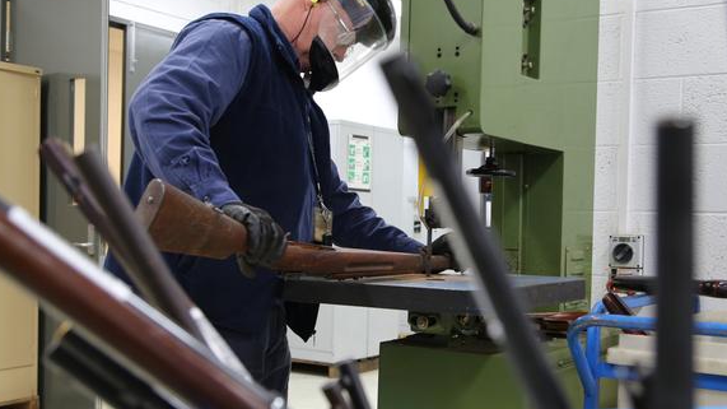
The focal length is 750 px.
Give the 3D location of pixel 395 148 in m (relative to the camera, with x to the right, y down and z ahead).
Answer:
(0.22, -0.38, 5.06)

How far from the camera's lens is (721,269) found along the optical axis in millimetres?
2230

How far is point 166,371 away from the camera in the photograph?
28 centimetres

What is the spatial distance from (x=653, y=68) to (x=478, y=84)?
1059 millimetres

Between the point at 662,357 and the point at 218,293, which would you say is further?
the point at 218,293

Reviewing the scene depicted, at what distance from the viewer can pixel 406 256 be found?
1630 millimetres

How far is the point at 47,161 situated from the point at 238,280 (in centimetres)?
116

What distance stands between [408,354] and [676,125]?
133cm

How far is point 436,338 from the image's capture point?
1.54 m

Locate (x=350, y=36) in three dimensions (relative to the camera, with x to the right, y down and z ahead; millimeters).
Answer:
(-31, -406, 1798)

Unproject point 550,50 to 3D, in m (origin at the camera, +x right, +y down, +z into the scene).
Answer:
(0.46, -0.38, 1.84)

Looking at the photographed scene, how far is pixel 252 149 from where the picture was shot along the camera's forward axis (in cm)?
160

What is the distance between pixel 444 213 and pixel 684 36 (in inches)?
89.8

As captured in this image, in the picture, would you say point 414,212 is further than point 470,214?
Yes

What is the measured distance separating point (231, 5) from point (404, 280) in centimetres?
393

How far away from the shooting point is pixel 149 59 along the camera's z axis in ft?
14.1

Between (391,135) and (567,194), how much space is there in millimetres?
3185

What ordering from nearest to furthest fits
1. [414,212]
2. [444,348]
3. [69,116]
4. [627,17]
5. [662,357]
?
[662,357]
[444,348]
[627,17]
[69,116]
[414,212]

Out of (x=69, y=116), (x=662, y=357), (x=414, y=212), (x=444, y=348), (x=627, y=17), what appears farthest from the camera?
(x=414, y=212)

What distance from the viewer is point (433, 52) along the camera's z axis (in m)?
1.60

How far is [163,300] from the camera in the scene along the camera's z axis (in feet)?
1.23

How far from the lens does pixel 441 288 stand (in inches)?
47.6
